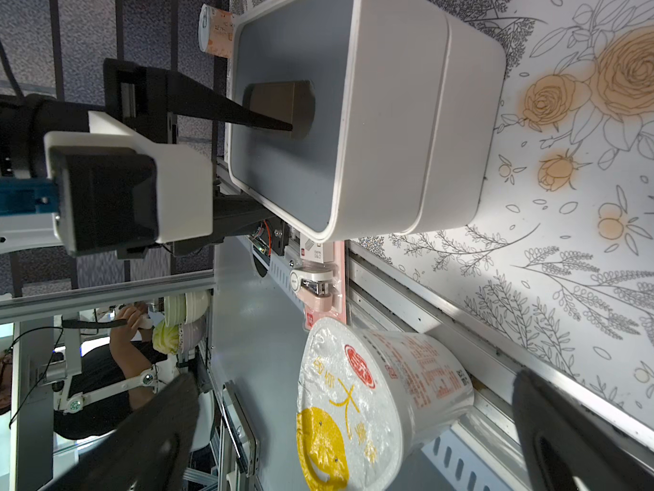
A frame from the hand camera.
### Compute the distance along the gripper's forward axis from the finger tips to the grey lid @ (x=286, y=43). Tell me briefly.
5.8 in ahead.

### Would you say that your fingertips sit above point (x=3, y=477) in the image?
Yes.

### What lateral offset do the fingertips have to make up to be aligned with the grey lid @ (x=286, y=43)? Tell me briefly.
I'd say 1.6 in left.

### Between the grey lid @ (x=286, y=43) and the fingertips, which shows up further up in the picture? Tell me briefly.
The grey lid @ (x=286, y=43) is further up in the picture.

